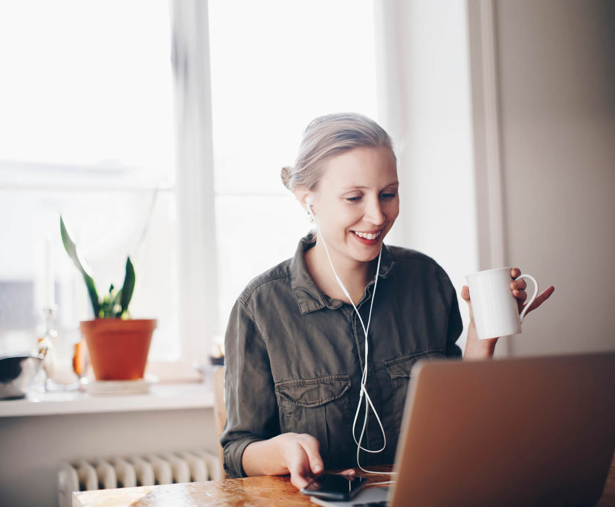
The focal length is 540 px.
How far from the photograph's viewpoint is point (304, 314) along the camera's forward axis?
3.82 feet

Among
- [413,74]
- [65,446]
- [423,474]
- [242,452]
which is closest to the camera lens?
[423,474]

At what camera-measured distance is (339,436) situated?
3.60 feet

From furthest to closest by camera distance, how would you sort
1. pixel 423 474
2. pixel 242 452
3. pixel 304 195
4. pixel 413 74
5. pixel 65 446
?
pixel 413 74 > pixel 65 446 > pixel 304 195 > pixel 242 452 > pixel 423 474

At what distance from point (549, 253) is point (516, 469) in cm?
136

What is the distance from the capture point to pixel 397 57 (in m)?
2.09

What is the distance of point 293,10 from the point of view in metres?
2.06

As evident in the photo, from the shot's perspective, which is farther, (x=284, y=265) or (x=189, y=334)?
(x=189, y=334)

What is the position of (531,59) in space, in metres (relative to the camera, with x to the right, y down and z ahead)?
(0.73, -0.63, 1.76)

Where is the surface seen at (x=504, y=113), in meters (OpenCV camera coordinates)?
(0.63, -0.45, 1.73)

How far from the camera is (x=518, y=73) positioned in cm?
175

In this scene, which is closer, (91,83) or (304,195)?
(304,195)

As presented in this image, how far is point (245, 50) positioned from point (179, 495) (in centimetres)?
166

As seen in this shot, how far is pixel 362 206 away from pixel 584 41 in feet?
4.18

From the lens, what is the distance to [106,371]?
63.6 inches

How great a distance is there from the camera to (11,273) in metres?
1.76

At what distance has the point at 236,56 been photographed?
1991 mm

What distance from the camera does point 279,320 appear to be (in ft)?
3.79

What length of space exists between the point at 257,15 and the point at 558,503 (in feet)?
6.20

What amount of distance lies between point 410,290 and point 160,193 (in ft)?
3.37

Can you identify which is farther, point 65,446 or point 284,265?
point 65,446

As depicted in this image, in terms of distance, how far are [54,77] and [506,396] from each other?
1.84 metres

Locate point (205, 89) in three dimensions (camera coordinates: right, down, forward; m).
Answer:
(-0.36, -0.58, 1.92)
